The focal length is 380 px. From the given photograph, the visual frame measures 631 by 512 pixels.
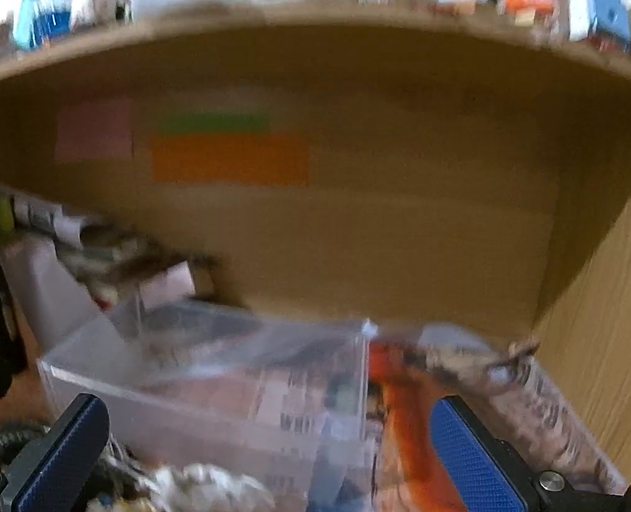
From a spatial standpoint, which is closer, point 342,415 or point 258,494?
point 258,494

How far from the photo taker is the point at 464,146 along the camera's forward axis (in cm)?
41.3

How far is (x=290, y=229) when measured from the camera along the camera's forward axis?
46.6cm

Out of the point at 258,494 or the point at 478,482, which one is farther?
the point at 258,494

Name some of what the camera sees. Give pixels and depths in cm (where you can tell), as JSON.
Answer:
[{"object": "box", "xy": [216, 378], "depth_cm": 38.2}, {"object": "white cloth", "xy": [216, 495]}]

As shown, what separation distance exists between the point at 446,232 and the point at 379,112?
0.160m

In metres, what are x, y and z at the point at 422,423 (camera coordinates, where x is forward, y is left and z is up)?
(0.344, -0.111, -0.163)

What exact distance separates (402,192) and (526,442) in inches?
12.10

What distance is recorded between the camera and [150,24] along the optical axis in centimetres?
21.3

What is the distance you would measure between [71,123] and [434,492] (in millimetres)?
633

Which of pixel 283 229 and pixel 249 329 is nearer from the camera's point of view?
pixel 249 329

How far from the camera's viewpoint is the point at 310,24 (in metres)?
0.214

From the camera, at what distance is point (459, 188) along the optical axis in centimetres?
42.6

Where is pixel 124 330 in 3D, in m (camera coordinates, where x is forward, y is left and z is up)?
(0.365, 0.202, -0.077)

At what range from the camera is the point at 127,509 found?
0.523 ft

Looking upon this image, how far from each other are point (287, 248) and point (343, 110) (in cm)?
18.2

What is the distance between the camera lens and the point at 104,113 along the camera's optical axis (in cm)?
45.0

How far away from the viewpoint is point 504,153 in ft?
1.334
